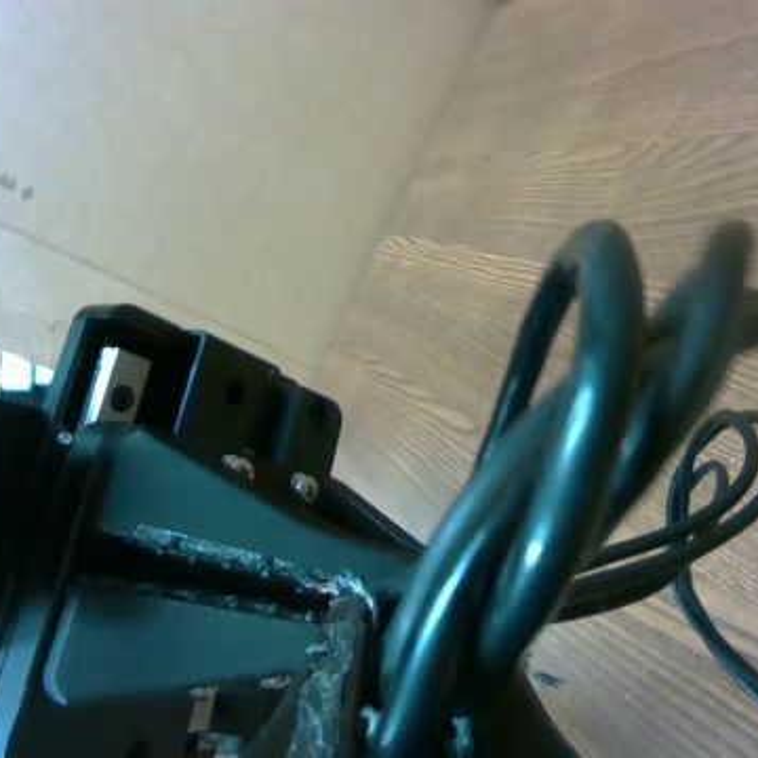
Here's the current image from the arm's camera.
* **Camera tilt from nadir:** 66°
